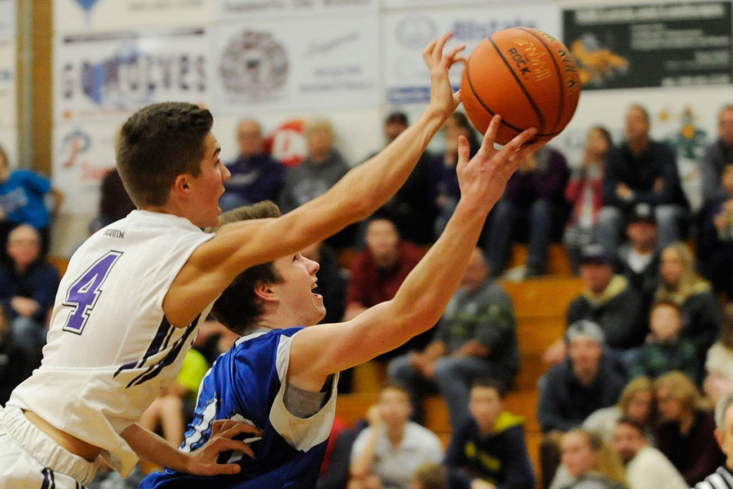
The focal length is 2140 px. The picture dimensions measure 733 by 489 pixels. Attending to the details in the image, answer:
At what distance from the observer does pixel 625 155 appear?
66.3ft

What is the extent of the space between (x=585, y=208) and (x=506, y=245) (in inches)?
37.4

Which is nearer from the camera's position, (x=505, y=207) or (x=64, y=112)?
(x=505, y=207)

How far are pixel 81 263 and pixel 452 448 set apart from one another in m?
9.66

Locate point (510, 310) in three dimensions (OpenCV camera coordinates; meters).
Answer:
(1.20, 0.54, 17.75)

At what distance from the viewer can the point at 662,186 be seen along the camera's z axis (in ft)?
65.7

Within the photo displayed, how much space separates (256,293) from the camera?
23.6 ft

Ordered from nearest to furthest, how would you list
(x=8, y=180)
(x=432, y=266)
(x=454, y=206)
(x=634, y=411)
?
(x=432, y=266), (x=634, y=411), (x=454, y=206), (x=8, y=180)

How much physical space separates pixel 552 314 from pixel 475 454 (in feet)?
14.5

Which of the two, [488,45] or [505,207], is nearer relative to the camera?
[488,45]

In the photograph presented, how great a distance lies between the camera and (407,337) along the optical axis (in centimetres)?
647

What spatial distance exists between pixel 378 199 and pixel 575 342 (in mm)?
10817

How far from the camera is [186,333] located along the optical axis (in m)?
6.36

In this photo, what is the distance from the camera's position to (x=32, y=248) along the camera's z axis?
835 inches

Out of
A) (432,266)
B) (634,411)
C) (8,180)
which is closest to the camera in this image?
(432,266)

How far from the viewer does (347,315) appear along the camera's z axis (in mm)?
18547

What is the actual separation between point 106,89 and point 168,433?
9.67 m

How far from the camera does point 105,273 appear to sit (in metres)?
6.26

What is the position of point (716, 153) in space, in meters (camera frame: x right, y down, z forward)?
(3.26, -0.85, 19.91)

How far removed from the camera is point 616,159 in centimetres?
2028

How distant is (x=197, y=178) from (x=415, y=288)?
2.42ft

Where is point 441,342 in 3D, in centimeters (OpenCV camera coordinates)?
(63, 83, 1802)
